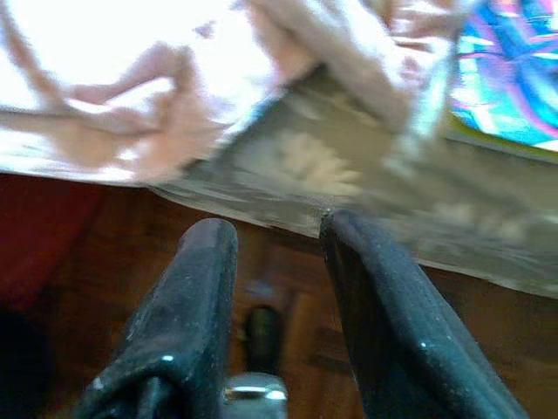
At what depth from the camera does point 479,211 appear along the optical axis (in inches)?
10.21

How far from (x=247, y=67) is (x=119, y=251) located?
763mm

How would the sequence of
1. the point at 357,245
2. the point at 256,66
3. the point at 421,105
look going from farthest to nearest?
the point at 421,105, the point at 256,66, the point at 357,245

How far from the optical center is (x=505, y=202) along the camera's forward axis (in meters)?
0.246

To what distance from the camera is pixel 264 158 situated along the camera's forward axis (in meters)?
0.266

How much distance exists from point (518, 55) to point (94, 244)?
872mm

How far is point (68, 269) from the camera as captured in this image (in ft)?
2.760

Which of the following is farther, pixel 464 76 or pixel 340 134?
pixel 340 134

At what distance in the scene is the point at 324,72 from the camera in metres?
0.223

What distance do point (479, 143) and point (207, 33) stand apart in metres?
0.177

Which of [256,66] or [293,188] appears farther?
[293,188]

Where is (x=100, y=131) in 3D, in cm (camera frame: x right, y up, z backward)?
(-12.9, 5.5, -25.5)

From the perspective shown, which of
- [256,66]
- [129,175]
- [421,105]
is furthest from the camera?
[129,175]

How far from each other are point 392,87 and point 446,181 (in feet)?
0.257

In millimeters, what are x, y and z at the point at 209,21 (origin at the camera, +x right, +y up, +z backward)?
(-36, 96, -182)

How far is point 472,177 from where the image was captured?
238 mm

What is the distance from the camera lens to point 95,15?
23.2cm

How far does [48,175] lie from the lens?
27.1cm

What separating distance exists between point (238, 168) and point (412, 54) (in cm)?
14.4

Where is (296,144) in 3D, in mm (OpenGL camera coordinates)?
(13, 45, -255)

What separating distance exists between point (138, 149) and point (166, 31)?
8.2cm

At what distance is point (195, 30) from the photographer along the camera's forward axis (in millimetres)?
186

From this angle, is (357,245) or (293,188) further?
(293,188)
